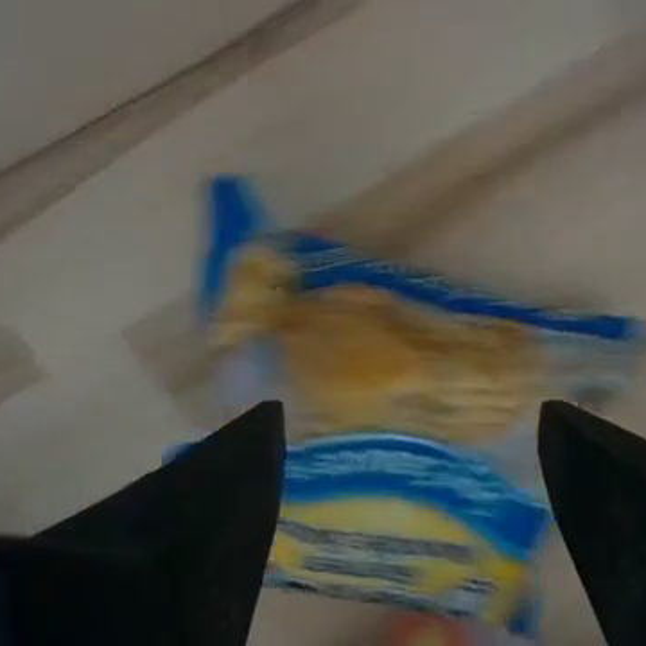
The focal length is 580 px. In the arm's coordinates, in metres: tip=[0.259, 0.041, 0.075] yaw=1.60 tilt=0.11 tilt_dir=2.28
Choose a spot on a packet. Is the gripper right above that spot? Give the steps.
Packet: pixel (399, 366)
Going straight down, the gripper lands at: (389, 349)
Offset right in the picture ≈ 0.003 m
Offset up in the picture ≈ -0.004 m
Picture right, in the arm's axes = (cos(yaw), sin(yaw)) = (cos(1.60), sin(1.60)) = (-0.029, 1.000)
Picture up, in the arm's axes = (-sin(yaw), cos(yaw)) = (-1.000, -0.029)
Move = offset right · picture right + offset up · picture up = 0.003 · (-0.029, 1.000) + (-0.004) · (-1.000, -0.029) = (0.004, 0.003) m
Target = tip + move = (0.259, 0.041) + (0.004, 0.003) = (0.263, 0.044) m
Length of the move = √(0.004² + 0.003²) = 0.005 m
Lined up (within 0.02 m)? 0.005 < 0.02, so yes
